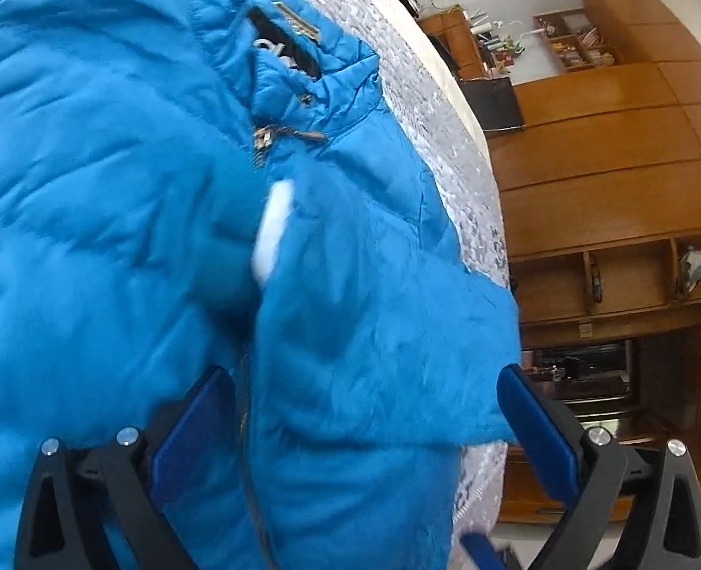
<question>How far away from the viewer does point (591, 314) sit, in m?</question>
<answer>1.23</answer>
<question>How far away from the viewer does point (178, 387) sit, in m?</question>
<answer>0.09</answer>
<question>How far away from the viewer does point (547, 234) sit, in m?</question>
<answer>1.27</answer>
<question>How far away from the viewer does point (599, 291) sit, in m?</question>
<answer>1.18</answer>
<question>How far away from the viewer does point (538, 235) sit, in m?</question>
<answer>1.30</answer>
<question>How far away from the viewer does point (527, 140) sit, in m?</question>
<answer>1.37</answer>
